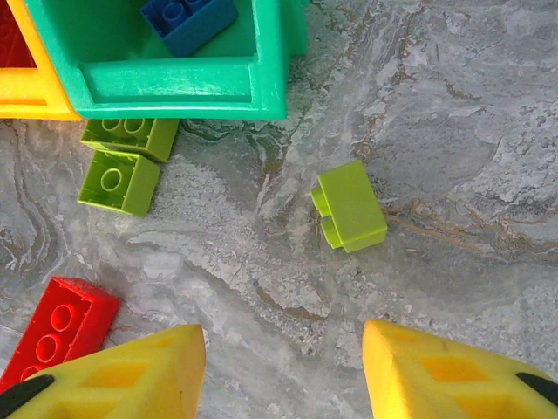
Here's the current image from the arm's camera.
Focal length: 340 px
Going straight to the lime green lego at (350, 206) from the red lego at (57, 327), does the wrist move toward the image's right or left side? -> Right.
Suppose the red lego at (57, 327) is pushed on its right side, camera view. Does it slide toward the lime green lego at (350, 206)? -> No.
